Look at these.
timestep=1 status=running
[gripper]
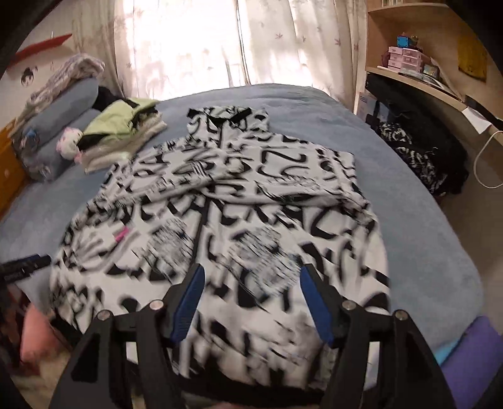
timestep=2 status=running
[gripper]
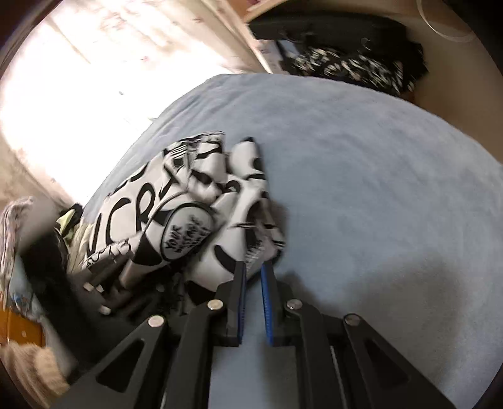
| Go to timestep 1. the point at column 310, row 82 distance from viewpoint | 112.5 cm |
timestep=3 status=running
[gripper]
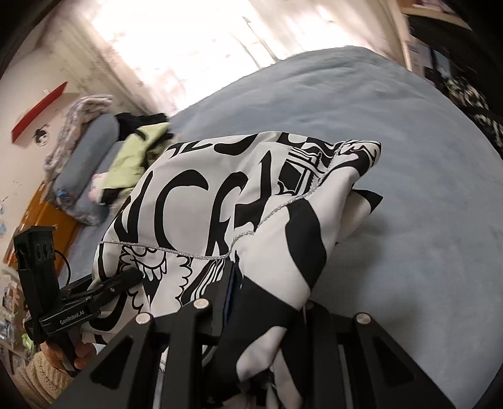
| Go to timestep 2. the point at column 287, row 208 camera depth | 17.6 cm |
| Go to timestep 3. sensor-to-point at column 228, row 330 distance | 6.6 cm |
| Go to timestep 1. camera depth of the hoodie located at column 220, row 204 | 34.8 cm |
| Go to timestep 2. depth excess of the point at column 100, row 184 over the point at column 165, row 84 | 21.4 cm |
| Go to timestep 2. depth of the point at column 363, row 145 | 17.1 cm |
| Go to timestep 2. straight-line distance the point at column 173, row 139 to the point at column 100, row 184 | 112.4 cm |
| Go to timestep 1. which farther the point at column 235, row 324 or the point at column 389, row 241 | the point at column 389, row 241 |
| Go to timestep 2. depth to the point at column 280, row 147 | 23.5 cm |
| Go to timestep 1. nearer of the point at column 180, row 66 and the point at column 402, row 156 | the point at column 402, row 156 |
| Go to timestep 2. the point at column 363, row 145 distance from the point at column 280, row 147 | 10.5 cm |
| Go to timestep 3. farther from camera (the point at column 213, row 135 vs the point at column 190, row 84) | the point at column 190, row 84 |
